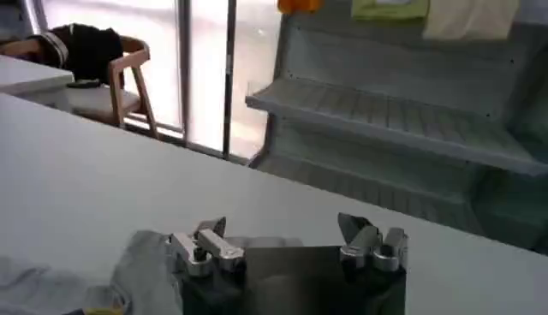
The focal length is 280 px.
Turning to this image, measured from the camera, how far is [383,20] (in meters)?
0.736

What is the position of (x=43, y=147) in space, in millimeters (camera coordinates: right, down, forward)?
(-347, -23, 416)

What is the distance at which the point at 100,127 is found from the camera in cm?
50.0

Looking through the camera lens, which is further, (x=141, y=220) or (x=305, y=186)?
(x=305, y=186)

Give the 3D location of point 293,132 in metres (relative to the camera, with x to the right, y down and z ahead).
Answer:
(0.075, -0.144, 1.340)

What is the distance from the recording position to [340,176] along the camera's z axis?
4.243ft

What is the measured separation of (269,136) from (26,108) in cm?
96.2

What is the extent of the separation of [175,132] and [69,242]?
1788mm

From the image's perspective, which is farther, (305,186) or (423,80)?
(423,80)

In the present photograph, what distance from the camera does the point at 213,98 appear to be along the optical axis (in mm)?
1709

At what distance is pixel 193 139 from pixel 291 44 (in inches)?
39.84

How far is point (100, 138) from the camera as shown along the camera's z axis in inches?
18.18

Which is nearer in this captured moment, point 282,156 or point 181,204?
point 181,204

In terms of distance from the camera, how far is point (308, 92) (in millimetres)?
1069

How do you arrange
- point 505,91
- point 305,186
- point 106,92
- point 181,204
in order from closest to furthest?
point 181,204 < point 305,186 < point 505,91 < point 106,92

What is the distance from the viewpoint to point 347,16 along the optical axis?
1.083 m

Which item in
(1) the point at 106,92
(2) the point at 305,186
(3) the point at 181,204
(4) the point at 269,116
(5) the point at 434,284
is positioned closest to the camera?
(5) the point at 434,284

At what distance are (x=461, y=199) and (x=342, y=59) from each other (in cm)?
76.9

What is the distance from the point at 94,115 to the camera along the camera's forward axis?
1.415 metres

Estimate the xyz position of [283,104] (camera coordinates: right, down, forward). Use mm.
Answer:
(21, -189, 927)

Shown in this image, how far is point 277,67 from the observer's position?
1.261 metres

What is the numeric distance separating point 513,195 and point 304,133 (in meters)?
0.830

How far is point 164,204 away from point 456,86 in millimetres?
1130
